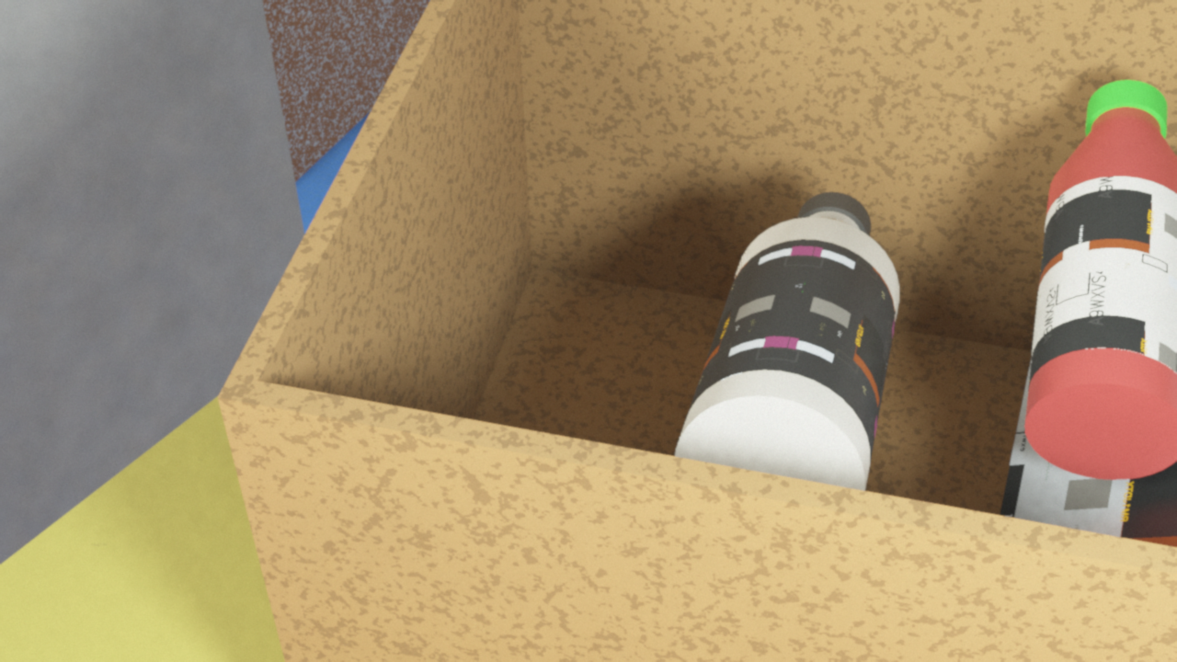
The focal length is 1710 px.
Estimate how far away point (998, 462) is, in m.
0.769
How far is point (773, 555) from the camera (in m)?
0.499
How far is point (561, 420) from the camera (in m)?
0.790
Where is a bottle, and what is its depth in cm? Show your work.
Location: (800, 351)
Endpoints: (721, 318), (890, 348)
Apparent size = sqrt((890 - 721)^2 + (348 - 318)^2) = 172 px
Real size ≈ 6.0 cm
Distance from the camera = focal length * real size / apparent size = 1710 * 6.0 / 172 = 59.7 cm
